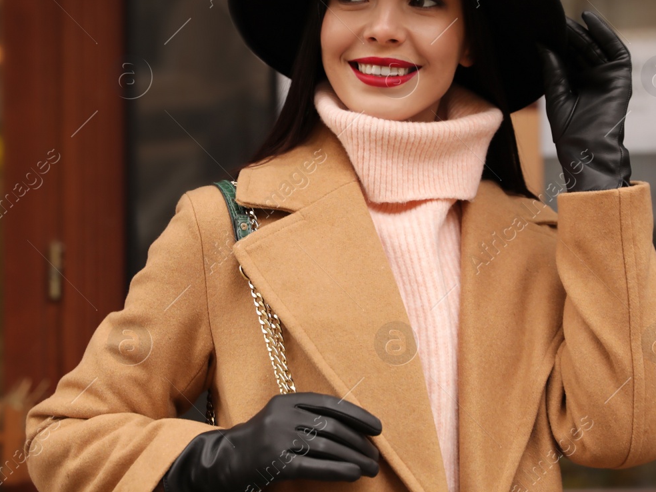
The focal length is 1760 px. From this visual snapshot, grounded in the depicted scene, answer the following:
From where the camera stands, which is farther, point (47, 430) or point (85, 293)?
point (85, 293)

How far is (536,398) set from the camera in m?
3.45

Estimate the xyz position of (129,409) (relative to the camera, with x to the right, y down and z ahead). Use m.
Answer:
(-0.38, 0.32, 3.41)

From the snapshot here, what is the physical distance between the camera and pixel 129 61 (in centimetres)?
699

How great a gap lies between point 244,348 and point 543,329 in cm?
62

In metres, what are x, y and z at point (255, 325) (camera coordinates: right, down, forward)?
(-0.14, 0.15, 3.42)

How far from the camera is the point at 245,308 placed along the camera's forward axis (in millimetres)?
3441

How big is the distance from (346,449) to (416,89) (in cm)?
95

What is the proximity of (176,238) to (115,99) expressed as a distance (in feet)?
11.8

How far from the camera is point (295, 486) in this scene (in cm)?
327

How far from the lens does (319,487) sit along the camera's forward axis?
325 cm

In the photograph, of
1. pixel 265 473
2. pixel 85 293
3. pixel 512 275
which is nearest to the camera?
pixel 265 473

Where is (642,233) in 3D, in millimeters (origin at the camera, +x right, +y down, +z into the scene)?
(591, -23, 3342)

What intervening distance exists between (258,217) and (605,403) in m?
0.80

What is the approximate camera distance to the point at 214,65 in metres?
7.00

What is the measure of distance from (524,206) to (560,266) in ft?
2.03

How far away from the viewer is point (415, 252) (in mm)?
3635

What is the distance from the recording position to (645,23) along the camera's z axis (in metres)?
7.26

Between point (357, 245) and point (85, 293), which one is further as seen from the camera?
point (85, 293)

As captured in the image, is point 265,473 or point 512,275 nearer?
point 265,473

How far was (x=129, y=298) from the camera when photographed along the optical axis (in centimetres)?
346

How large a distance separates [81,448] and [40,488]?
0.71 ft

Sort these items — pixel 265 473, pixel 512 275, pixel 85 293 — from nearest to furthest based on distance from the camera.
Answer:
pixel 265 473
pixel 512 275
pixel 85 293
